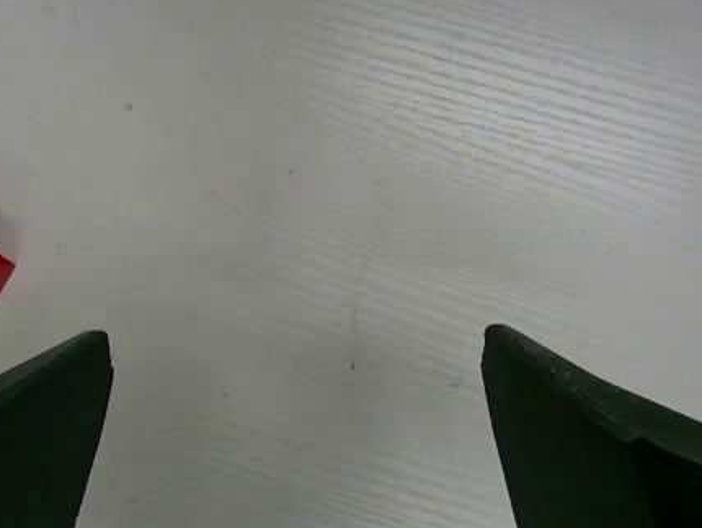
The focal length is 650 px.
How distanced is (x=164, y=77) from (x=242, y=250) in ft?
0.227

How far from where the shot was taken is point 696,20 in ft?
0.725

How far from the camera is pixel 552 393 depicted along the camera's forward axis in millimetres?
108

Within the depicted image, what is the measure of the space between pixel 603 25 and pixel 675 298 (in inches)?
3.81

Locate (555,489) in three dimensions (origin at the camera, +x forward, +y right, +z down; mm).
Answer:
(107, 33, 37)

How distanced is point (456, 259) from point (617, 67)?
8.5 centimetres

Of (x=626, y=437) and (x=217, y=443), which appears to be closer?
(x=626, y=437)

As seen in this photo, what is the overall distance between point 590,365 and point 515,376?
116 mm

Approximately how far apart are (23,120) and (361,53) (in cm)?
12.8

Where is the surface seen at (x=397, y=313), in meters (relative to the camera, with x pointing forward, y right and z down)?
(0.233, 0.016, 0.018)

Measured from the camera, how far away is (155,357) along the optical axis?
9.40 inches

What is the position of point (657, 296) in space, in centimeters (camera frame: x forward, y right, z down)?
(22.8, 10.6, 1.1)

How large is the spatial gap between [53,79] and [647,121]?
0.213 meters

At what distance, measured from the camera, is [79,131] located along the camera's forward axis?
23.4 centimetres

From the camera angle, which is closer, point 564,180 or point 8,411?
point 8,411

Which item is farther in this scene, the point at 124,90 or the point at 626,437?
the point at 124,90

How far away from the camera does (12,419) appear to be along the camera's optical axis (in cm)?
9.9

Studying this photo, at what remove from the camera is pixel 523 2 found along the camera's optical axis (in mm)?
223

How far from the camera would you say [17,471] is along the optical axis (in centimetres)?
10.1

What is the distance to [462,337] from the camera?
9.15 inches

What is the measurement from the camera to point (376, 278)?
0.762ft
